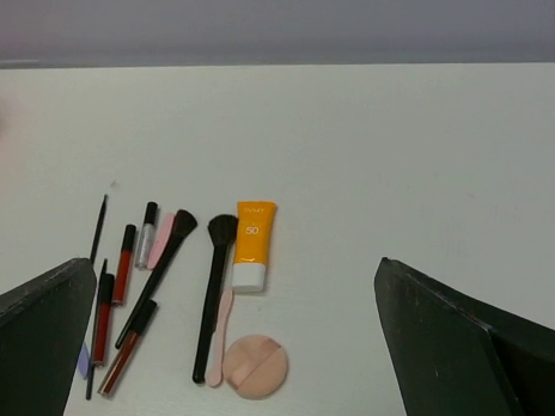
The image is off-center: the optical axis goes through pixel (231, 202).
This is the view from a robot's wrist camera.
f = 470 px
**Question:** Express the pink round compact's location in a fingertip-centered frame whose axes match the camera (x right, y down, z forward). Units: cm.
**Answer:** (2.2, 12.6, 28.4)

**Question:** With axes x right, y down, z forward, give the vector in cm that goes from the camera to the tube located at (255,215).
**Answer:** (2.7, 1.4, 53.0)

